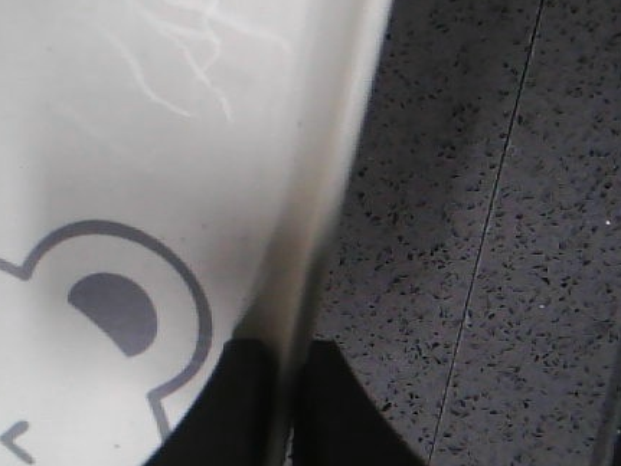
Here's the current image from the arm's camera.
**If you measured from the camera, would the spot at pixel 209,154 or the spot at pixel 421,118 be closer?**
spot at pixel 209,154

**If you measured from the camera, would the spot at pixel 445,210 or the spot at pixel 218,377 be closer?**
spot at pixel 218,377

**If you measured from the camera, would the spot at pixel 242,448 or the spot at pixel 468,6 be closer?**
spot at pixel 242,448

